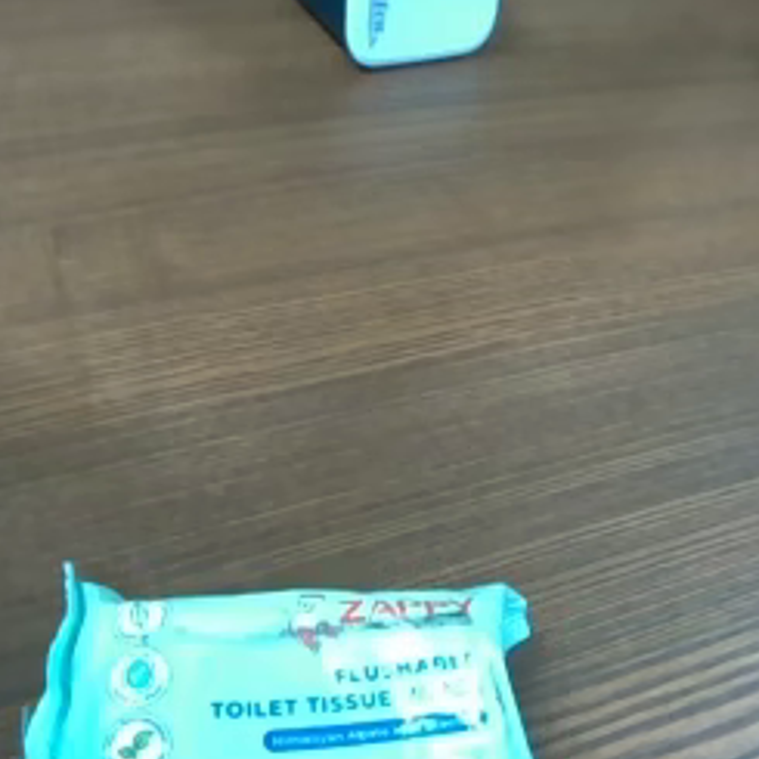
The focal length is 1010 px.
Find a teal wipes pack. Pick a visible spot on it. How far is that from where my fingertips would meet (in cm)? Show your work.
Where the fingertips would meet: at (363, 680), depth ≈ 9.5 cm
Teal wipes pack: at (280, 738), depth ≈ 21.9 cm
Forward = object depth - fingertip depth = 21.9 - 9.5 = 12.4 cm
Right of the fingertips ≈ -1.9 cm
Down from the fingertips ≈ 5.7 cm
Total distance = sqrt(forward^2 + right^2 + down^2) = sqrt(12.4^2 + (-1.9)^2 + 5.7^2) = 13.8 cm
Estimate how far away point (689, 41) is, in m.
0.576
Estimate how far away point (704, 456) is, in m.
0.338
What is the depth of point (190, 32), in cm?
50.3
